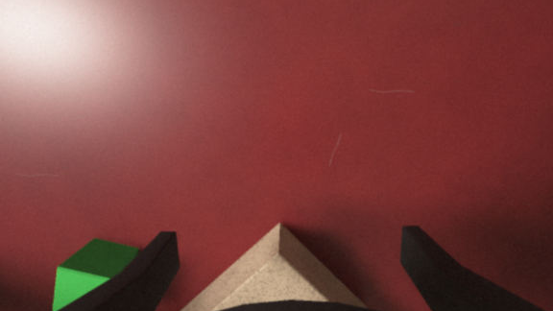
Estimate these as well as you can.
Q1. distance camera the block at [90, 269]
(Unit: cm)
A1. 18.8 cm

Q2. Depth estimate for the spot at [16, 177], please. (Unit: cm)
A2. 21.1 cm

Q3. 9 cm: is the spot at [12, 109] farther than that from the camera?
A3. yes

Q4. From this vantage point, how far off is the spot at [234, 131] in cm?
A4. 20.0 cm

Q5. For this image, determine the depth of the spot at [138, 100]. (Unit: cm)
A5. 19.8 cm

